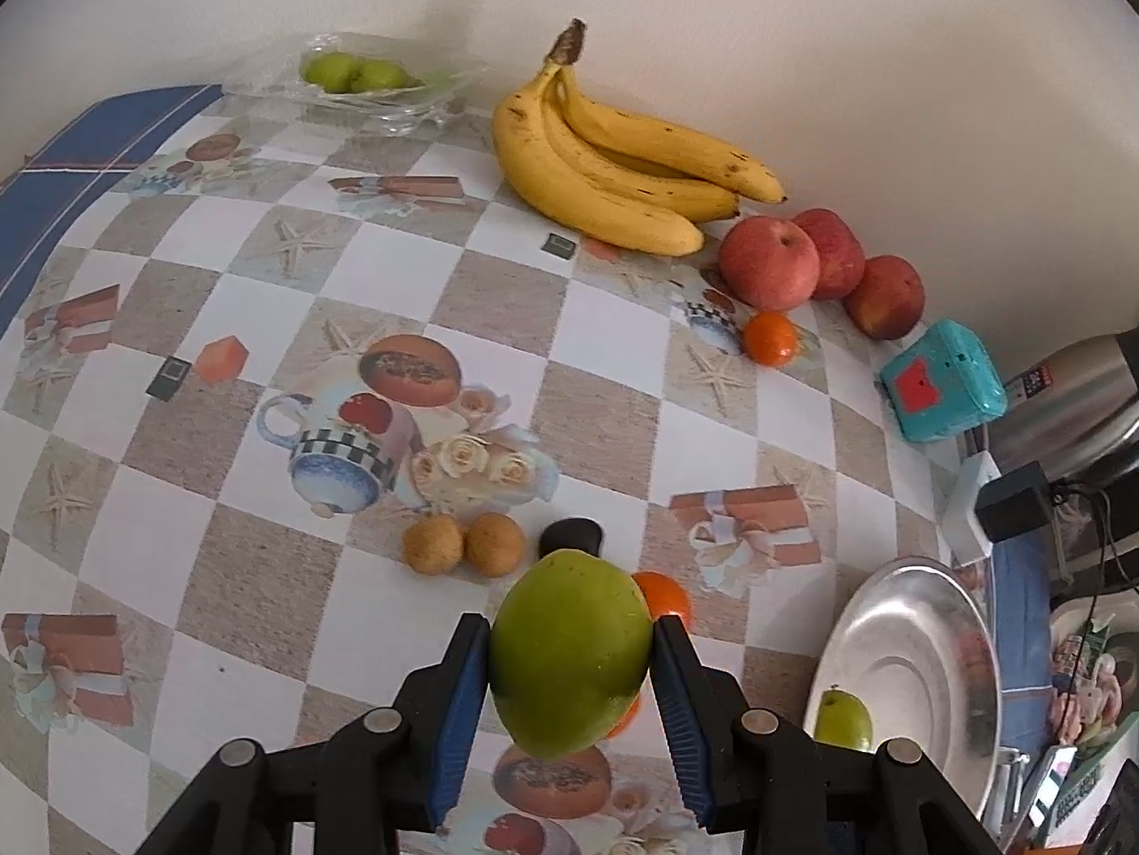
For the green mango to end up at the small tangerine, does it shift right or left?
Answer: right
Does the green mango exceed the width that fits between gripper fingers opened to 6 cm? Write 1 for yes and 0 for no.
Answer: 0
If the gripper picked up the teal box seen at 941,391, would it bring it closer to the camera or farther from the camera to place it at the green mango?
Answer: closer
